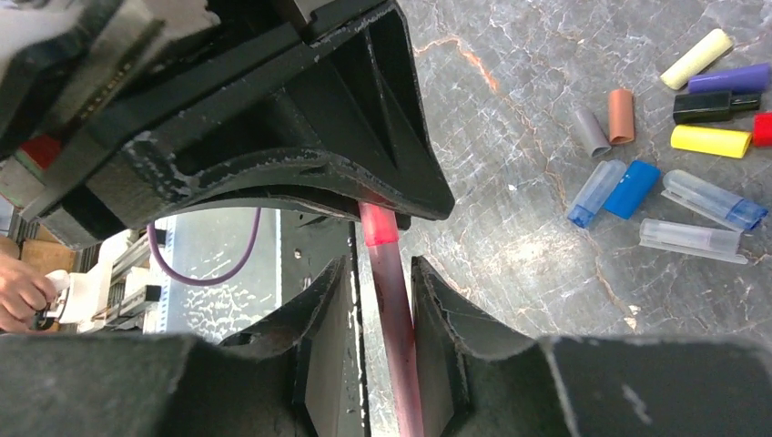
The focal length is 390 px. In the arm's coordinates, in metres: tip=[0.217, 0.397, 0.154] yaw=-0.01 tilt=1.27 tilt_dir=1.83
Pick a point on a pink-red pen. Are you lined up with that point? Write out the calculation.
Pink-red pen: at (391, 300)
Going straight down, the gripper lands at: (379, 264)
Error right in the image ≈ 0.009 m
Error up in the image ≈ -0.015 m
Image right, in the arm's axes = (cos(yaw), sin(yaw)) = (cos(-0.01), sin(-0.01)) = (1.000, -0.010)
Image up, in the arm's axes = (-sin(yaw), cos(yaw)) = (0.010, 1.000)
Move = error right × image right + error up × image up = 0.009 × (1.000, -0.010) + (-0.015) × (0.010, 1.000) = (0.009, -0.015) m
Target = tip + move = (0.217, 0.397) + (0.009, -0.015) = (0.226, 0.382) m
Length of the move = √(0.009² + (-0.015)²) = 0.017 m
Lined up (within 0.02 m)? 0.017 < 0.02, so yes
